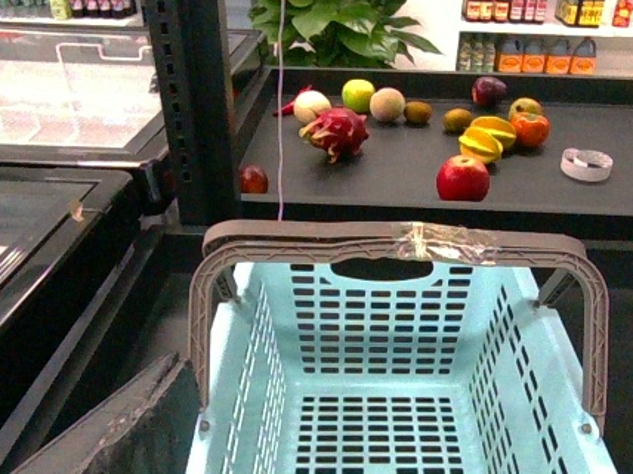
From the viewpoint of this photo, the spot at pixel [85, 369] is 25.4 in away.
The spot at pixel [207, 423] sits 16.0 in from the camera.
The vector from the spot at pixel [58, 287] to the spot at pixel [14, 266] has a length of 1.9 in.
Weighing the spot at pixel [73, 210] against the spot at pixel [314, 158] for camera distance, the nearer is the spot at pixel [73, 210].
